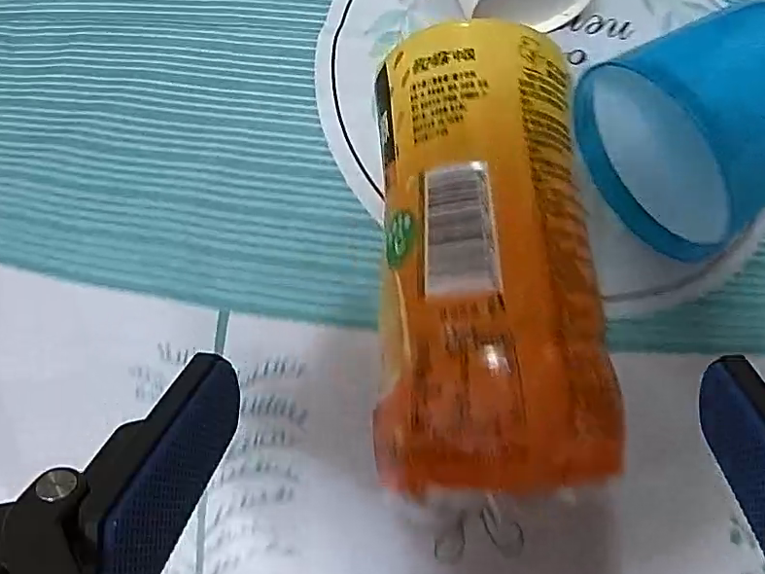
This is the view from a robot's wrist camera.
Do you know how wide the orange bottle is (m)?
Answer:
0.05 m.
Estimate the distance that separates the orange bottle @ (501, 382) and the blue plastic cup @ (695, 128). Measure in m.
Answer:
0.09 m.
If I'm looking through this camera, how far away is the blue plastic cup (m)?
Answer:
0.16 m.
